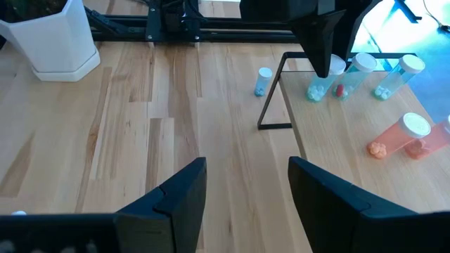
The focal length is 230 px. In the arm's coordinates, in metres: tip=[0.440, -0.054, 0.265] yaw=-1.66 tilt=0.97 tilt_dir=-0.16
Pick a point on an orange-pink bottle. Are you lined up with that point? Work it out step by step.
Orange-pink bottle: pixel (411, 128)
Going straight down, the gripper lands at: (217, 245)
Gap right in the image ≈ 0.171 m
Gap up in the image ≈ 0.075 m
Image right, in the arm's axes = (cos(yaw), sin(yaw)) = (cos(-1.66), sin(-1.66)) = (-0.089, -0.996)
Image up, in the arm's axes = (-sin(yaw), cos(yaw)) = (0.996, -0.089)
Move = gap right × image right + gap up × image up = 0.171 × (-0.089, -0.996) + 0.075 × (0.996, -0.089) = (0.059, -0.177) m
Target = tip + move = (0.440, -0.054) + (0.059, -0.177) = (0.499, -0.231) m
Length of the move = √(0.059² + (-0.177)²) = 0.187 m
Lined up (within 0.02 m)? 0.187 ≥ 0.02, so no
